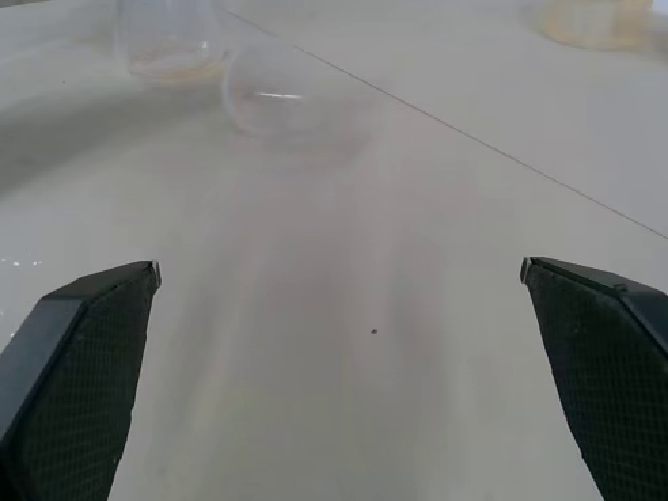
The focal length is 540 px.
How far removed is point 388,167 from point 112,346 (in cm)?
26.6

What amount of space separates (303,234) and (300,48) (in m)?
0.283

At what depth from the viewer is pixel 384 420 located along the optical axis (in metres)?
0.189

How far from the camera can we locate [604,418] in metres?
0.077

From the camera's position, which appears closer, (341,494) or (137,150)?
(341,494)

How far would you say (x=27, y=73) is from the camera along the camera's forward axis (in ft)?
1.434

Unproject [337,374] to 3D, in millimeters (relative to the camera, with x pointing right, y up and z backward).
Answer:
(1, -47, -205)

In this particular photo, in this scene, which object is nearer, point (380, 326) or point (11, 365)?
point (11, 365)

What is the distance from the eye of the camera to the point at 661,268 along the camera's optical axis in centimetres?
26.0

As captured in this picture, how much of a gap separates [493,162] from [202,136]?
0.615 feet

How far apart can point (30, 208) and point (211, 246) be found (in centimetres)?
11.1

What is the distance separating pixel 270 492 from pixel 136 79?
1.191 ft

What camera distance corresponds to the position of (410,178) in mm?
319

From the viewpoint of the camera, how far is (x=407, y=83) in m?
0.430

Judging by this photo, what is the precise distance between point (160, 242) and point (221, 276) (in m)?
0.043

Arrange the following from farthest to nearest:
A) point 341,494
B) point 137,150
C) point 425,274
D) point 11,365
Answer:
point 137,150 → point 425,274 → point 341,494 → point 11,365

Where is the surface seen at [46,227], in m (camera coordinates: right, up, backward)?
(-0.150, 0.012, -0.274)

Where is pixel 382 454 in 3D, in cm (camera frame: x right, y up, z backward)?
(1.6, -6.8, -17.9)

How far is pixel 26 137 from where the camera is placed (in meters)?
0.349

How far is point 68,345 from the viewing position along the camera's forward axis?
6.5 centimetres

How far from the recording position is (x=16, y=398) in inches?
2.28

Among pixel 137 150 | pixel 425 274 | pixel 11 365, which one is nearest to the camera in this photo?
pixel 11 365
